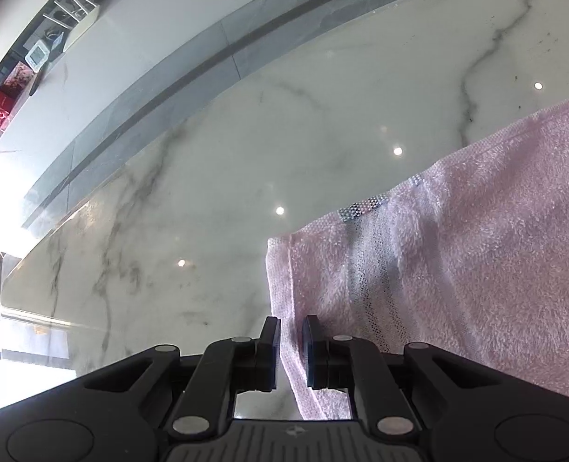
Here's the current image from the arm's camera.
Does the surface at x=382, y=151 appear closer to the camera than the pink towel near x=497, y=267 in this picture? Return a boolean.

false

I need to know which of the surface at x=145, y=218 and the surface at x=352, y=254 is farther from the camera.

The surface at x=145, y=218 is deeper.

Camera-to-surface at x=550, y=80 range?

That's 15.4 centimetres.

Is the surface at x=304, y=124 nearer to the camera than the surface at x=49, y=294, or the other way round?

The surface at x=304, y=124 is closer.

